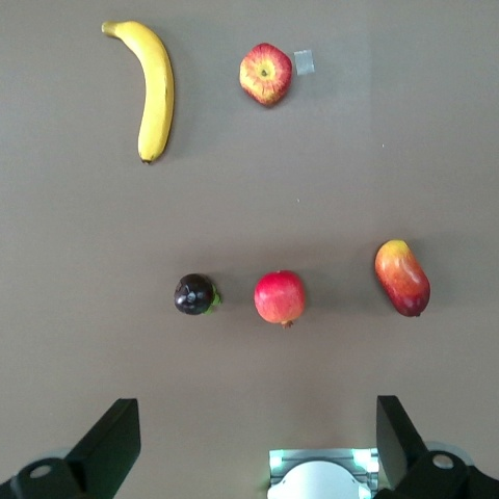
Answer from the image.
(1) Planning a pinch grasp: is the apple at (265, 72) narrower than the 5 inches finger gap? Return a boolean.
Solution: true
(2) I need the actual distance from the apple at (265, 72) to the banana at (138, 36), not the on-screen one. I need it in inches.
Solution: approx. 7.0 inches
